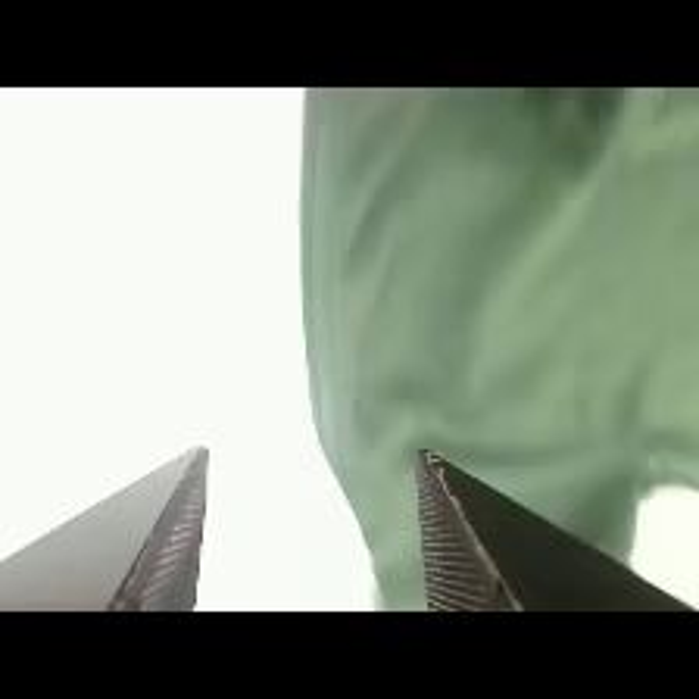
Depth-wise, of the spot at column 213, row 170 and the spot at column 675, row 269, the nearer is the spot at column 213, row 170.
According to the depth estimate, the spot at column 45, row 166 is 195 millimetres from the camera.
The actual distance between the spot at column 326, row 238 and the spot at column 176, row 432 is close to 86 millimetres.
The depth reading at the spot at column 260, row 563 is 324 millimetres.
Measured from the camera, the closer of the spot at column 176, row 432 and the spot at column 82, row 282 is the spot at column 82, row 282.
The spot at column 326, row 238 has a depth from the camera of 240 millimetres.
